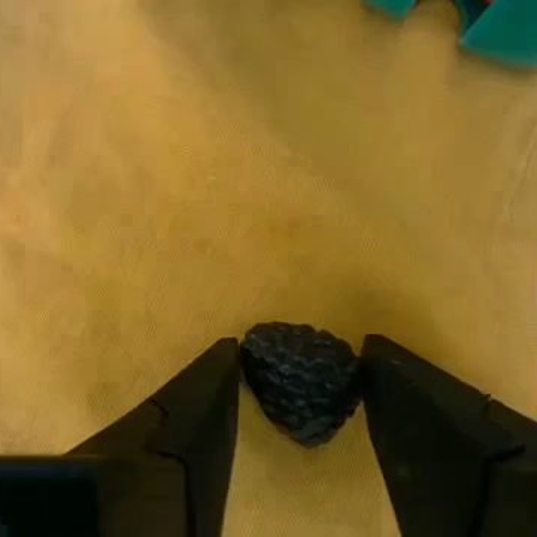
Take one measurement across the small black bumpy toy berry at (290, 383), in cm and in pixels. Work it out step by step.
Real size ~ 2.1 cm
Endpoints: (266, 412), (331, 336)
Apparent size = sqrt((331 - 266)**2 + (412 - 336)**2) = 100 px
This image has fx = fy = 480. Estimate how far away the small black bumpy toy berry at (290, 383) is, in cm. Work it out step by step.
Distance from the camera = focal length * real size / apparent size = 480 * 2.1 / 100 = 10.1 cm
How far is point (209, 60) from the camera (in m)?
0.120
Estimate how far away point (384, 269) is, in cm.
11.5
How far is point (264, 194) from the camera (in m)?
0.116
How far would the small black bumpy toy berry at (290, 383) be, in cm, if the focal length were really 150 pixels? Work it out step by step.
Distance from the camera = focal length * real size / apparent size = 150 * 2.1 / 100 = 3.1 cm
